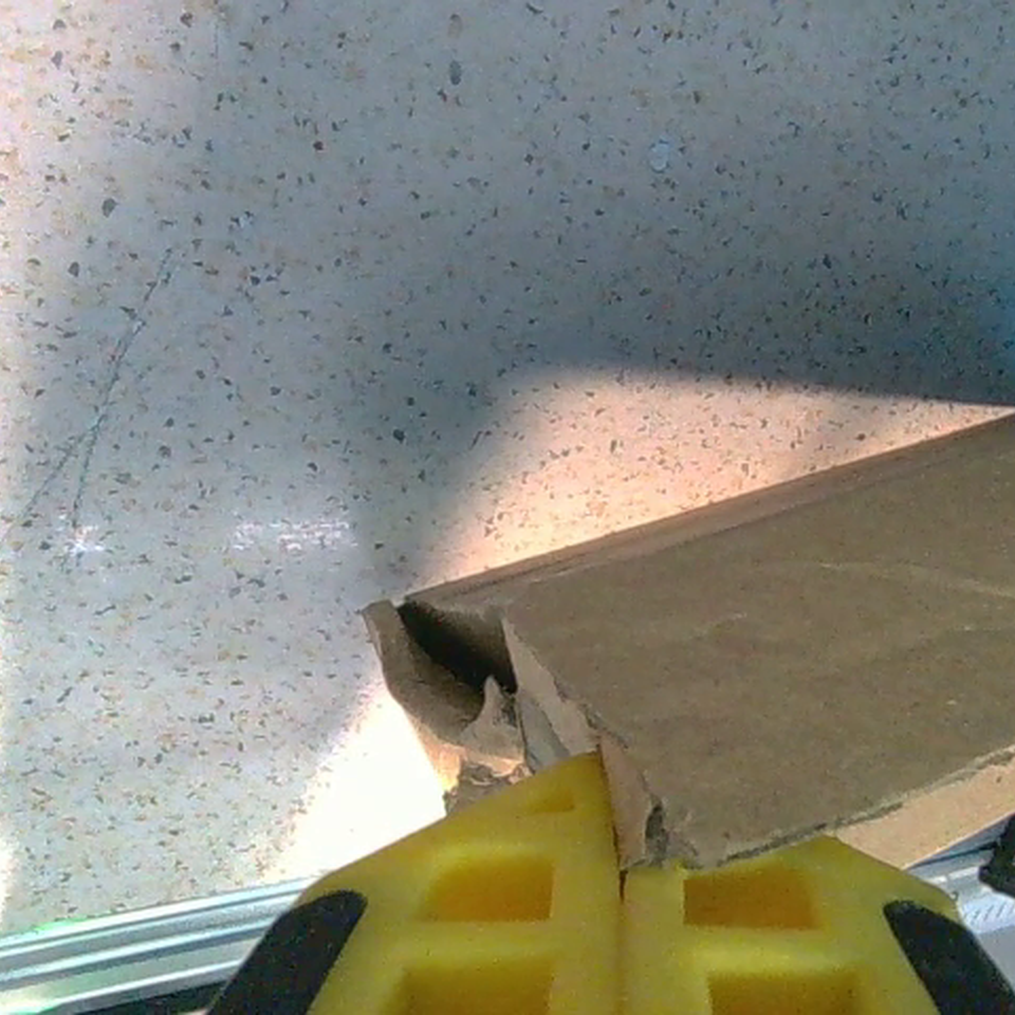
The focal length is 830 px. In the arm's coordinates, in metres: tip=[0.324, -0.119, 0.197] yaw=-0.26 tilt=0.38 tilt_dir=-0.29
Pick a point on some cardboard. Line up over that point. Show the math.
Cardboard: pixel (887, 650)
Spot straight below the gripper: (393, 352)
Gap right in the image: about 0.027 m
Gap up in the image: about 0.020 m (as if seen from straight overhead; perspective puts the point's pixel below the landing spot)
Image right, in the arm's axes = (cos(yaw), sin(yaw)) = (cos(-0.26), sin(-0.26)) = (0.966, -0.257)
Image up, in the arm's axes = (-sin(yaw), cos(yaw)) = (0.257, 0.966)
Move = gap right * image right + gap up * image up = 0.027 * (0.966, -0.257) + 0.020 * (0.257, 0.966) = (0.031, 0.012) m
Target = tip + move = (0.324, -0.119) + (0.031, 0.012) = (0.355, -0.107) m
Length of the move = sqrt(0.031^2 + 0.012^2) = 0.033 m
Lined up already (within 0.02 m)? 0.033 >= 0.02, so no
